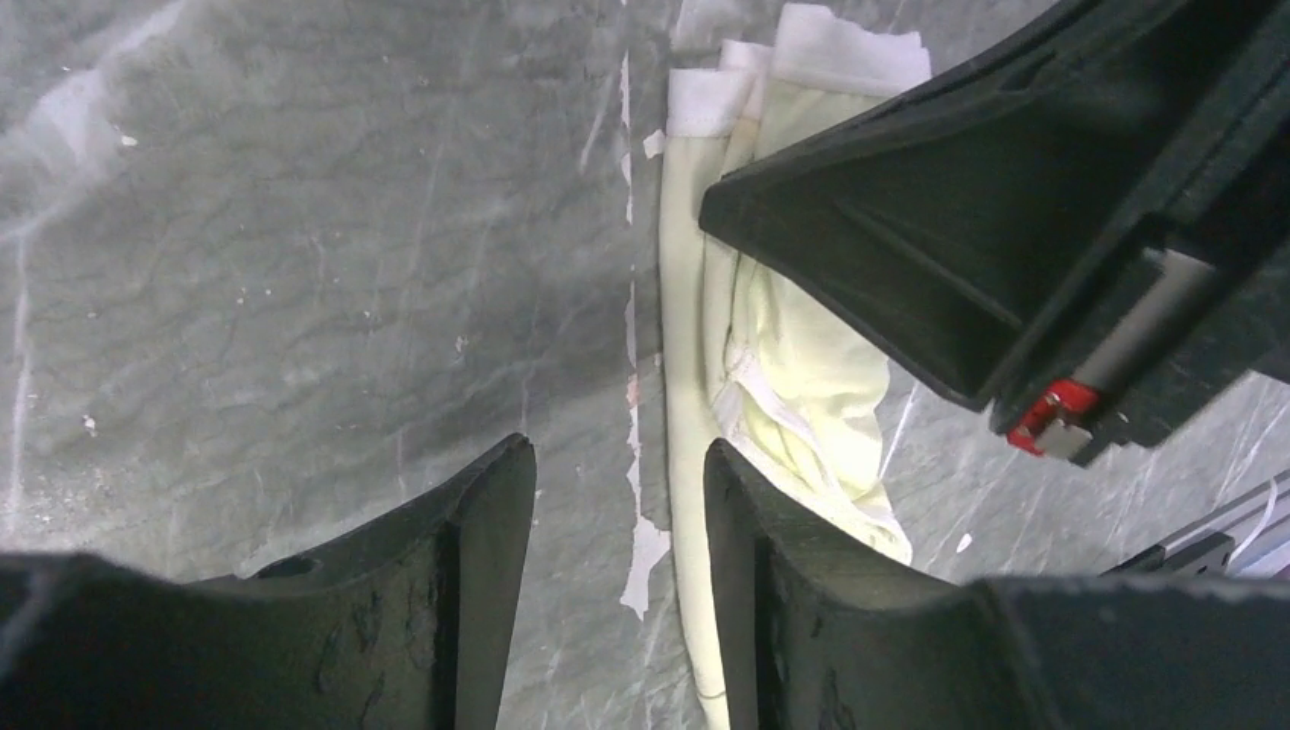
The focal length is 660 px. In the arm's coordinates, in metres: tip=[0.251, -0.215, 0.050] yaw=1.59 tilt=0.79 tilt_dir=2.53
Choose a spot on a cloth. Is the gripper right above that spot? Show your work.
Cloth: pixel (772, 371)
Spot straight below the gripper: (550, 398)
Gap right in the image: about 0.065 m
Gap up in the image: about 0.003 m
Image right, in the arm's axes = (cos(yaw), sin(yaw)) = (cos(1.59), sin(1.59)) = (-0.019, 1.000)
Image up, in the arm's axes = (-sin(yaw), cos(yaw)) = (-1.000, -0.019)
Move = gap right * image right + gap up * image up = 0.065 * (-0.019, 1.000) + 0.003 * (-1.000, -0.019) = (-0.004, 0.065) m
Goal = tip + move = (0.251, -0.215) + (-0.004, 0.065) = (0.247, -0.150) m
Distance to move = sqrt((-0.004)^2 + 0.065^2) = 0.065 m
Lined up (within 0.02 m)? 0.065 >= 0.02, so no
